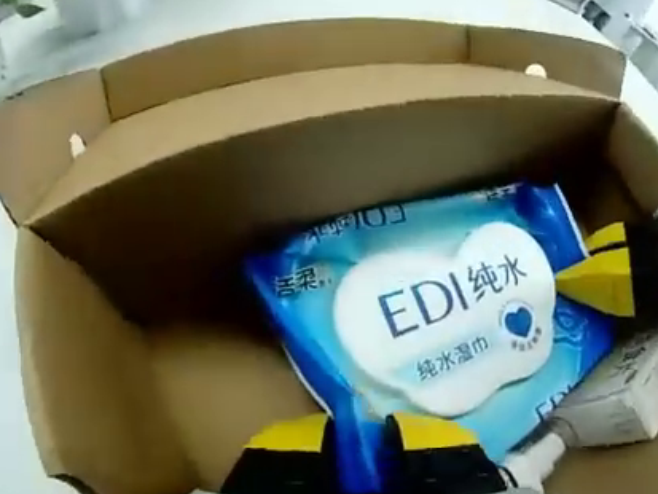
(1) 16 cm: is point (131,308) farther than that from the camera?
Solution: no
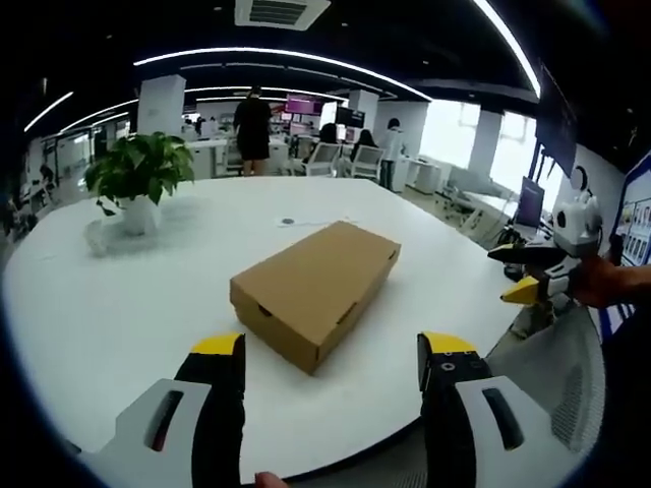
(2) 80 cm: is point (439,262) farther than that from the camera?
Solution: no
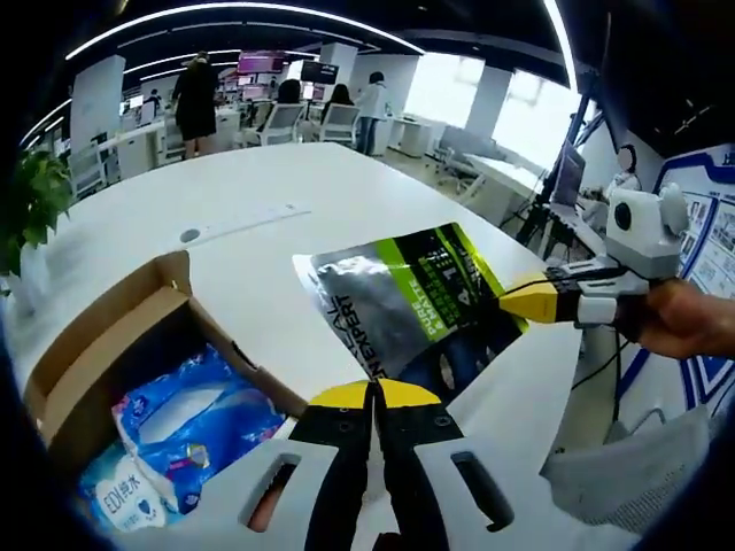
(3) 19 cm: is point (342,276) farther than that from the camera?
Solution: no
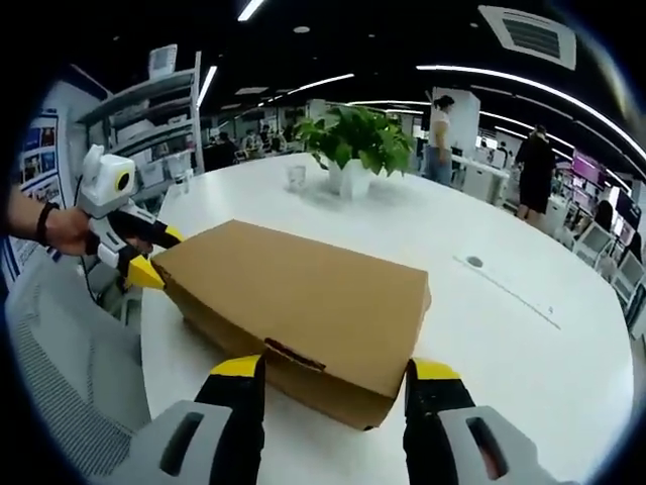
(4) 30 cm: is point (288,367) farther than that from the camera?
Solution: no
